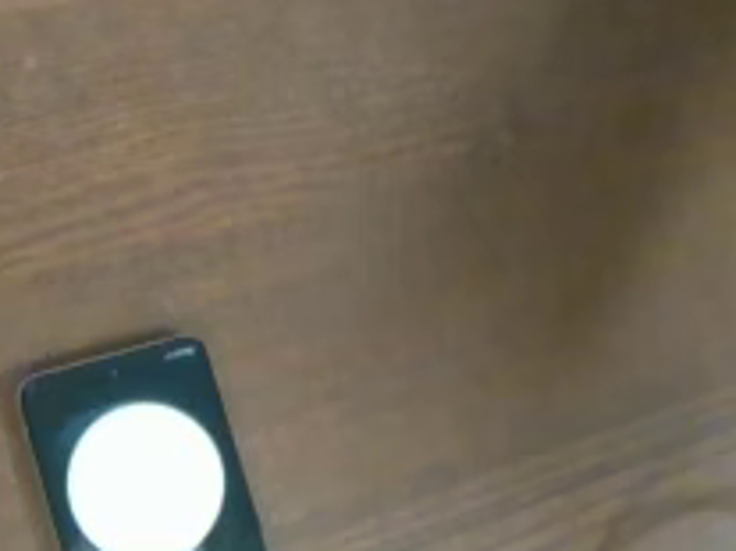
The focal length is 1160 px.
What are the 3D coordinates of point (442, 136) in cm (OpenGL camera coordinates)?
(3.3, 6.1, -50.9)

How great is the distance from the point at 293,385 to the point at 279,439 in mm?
22

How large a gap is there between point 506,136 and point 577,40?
0.070 metres

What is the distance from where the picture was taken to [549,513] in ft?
1.575

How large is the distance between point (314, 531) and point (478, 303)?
120 mm

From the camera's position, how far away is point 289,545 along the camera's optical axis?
0.434m

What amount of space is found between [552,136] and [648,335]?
100 mm

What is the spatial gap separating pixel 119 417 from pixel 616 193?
0.255 meters

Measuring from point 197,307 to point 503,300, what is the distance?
0.442ft

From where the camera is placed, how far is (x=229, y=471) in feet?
1.400

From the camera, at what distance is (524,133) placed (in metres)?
0.525

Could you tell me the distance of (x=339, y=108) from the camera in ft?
1.613

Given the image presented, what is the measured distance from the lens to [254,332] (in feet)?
1.478

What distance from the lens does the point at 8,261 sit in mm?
420

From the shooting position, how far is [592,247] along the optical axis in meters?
0.524

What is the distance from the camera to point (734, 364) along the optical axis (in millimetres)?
537

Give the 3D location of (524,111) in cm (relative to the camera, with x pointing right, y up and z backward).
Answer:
(7.1, 7.5, -52.9)

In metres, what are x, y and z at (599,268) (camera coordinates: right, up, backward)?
(0.104, 0.004, -0.523)
